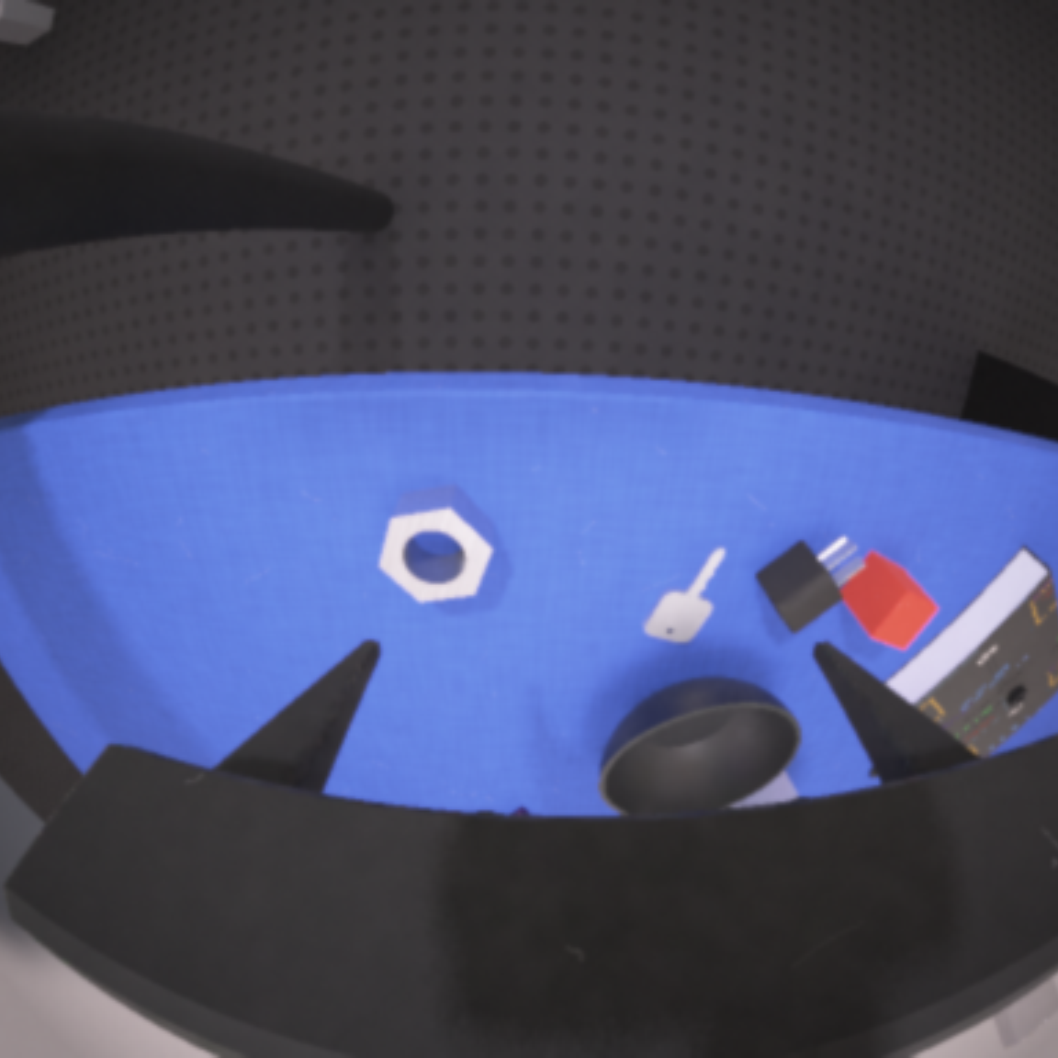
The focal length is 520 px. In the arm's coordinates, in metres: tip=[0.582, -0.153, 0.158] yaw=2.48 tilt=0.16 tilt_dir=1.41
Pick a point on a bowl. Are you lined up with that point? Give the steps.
Bowl: at (698, 748)
Spot straight below the gripper: (565, 462)
Offset right in the image ≈ 0.084 m
Offset up in the image ≈ -0.182 m
Image right, in the arm's axes = (cos(yaw), sin(yaw)) = (cos(2.48), sin(2.48)) = (-0.789, 0.614)
Image up, in the arm's axes = (-sin(yaw), cos(yaw)) = (-0.614, -0.789)
Move = offset right * image right + offset up * image up = 0.084 * (-0.789, 0.614) + (-0.182) * (-0.614, -0.789) = (0.045, 0.195) m
Target = tip + move = (0.582, -0.153) + (0.045, 0.195) = (0.627, 0.042) m
Distance to move = sqrt(0.045^2 + 0.195^2) = 0.200 m
Lined up (within 0.02 m)? 0.200 >= 0.02, so no
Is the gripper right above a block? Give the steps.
Block: at (888, 602)
Spot straight below the gripper: (565, 462)
Offset right in the image ≈ 0.150 m
Offset up in the image ≈ -0.054 m
Image right, in the arm's axes = (cos(yaw), sin(yaw)) = (cos(2.48), sin(2.48)) = (-0.789, 0.614)
Image up, in the arm's axes = (-sin(yaw), cos(yaw)) = (-0.614, -0.789)
Move = offset right * image right + offset up * image up = 0.150 * (-0.789, 0.614) + (-0.054) * (-0.614, -0.789) = (-0.085, 0.135) m
Target = tip + move = (0.582, -0.153) + (-0.085, 0.135) = (0.497, -0.018) m
Distance to move = sqrt((-0.085)^2 + 0.135^2) = 0.160 m
Lined up (within 0.02 m)? 0.160 >= 0.02, so no
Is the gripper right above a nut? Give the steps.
Nut: at (428, 566)
Spot straight below the gripper: (565, 462)
Offset right in the image ≈ -0.055 m
Offset up in the image ≈ -0.039 m
Image right, in the arm's axes = (cos(yaw), sin(yaw)) = (cos(2.48), sin(2.48)) = (-0.789, 0.614)
Image up, in the arm's axes = (-sin(yaw), cos(yaw)) = (-0.614, -0.789)
Move = offset right * image right + offset up * image up = -0.055 * (-0.789, 0.614) + (-0.039) * (-0.614, -0.789) = (0.067, -0.003) m
Target = tip + move = (0.582, -0.153) + (0.067, -0.003) = (0.649, -0.156) m
Distance to move = sqrt(0.067^2 + (-0.003)^2) = 0.067 m
Lined up (within 0.02 m)? 0.067 >= 0.02, so no
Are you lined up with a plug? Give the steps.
Plug: at (808, 582)
Spot straight below the gripper: (565, 462)
Offset right in the image ≈ 0.100 m
Offset up in the image ≈ -0.041 m
Image right, in the arm's axes = (cos(yaw), sin(yaw)) = (cos(2.48), sin(2.48)) = (-0.789, 0.614)
Image up, in the arm's axes = (-sin(yaw), cos(yaw)) = (-0.614, -0.789)
Move = offset right * image right + offset up * image up = 0.100 * (-0.789, 0.614) + (-0.041) * (-0.614, -0.789) = (-0.054, 0.094) m
Target = tip + move = (0.582, -0.153) + (-0.054, 0.094) = (0.528, -0.059) m
Distance to move = sqrt((-0.054)^2 + 0.094^2) = 0.108 m
Lined up (within 0.02 m)? 0.108 >= 0.02, so no
